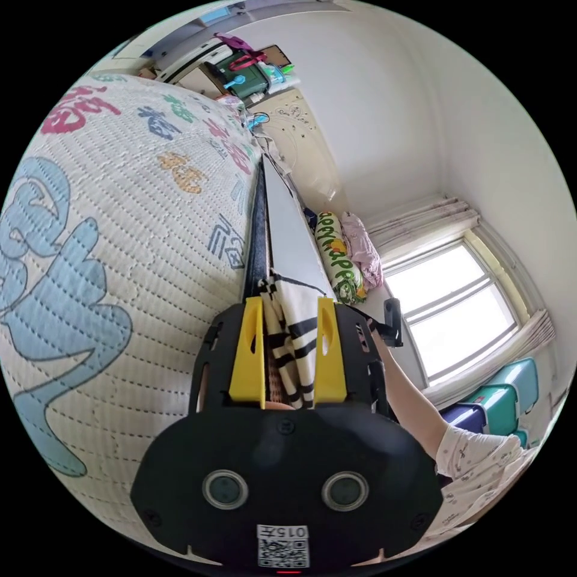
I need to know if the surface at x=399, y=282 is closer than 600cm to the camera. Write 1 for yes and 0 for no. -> 1
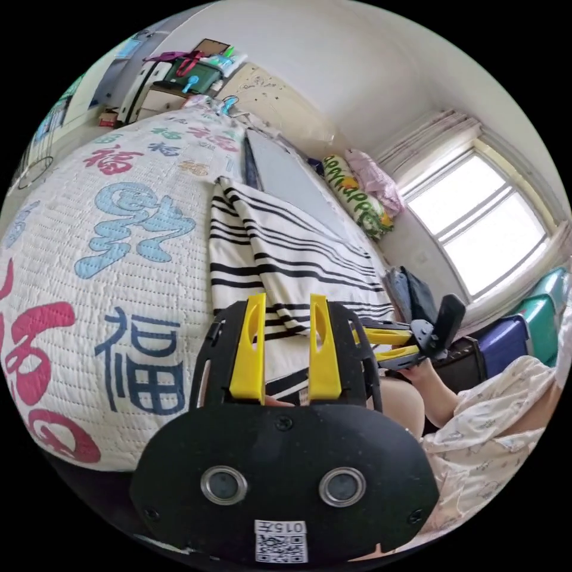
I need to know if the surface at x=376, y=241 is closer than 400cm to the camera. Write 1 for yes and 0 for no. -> 1
